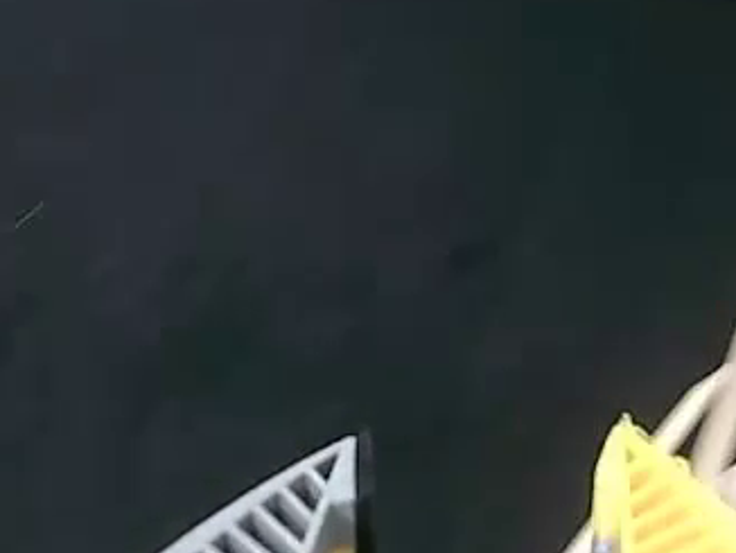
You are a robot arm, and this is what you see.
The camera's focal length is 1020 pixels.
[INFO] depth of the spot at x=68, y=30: 42.6 cm
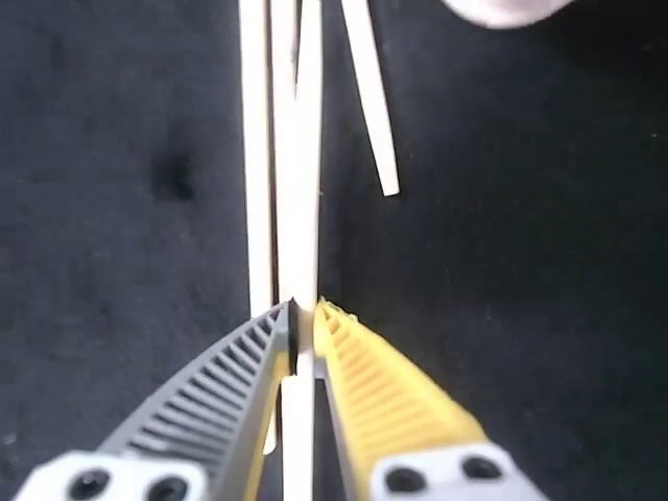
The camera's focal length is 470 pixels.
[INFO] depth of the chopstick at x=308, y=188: 12.5 cm
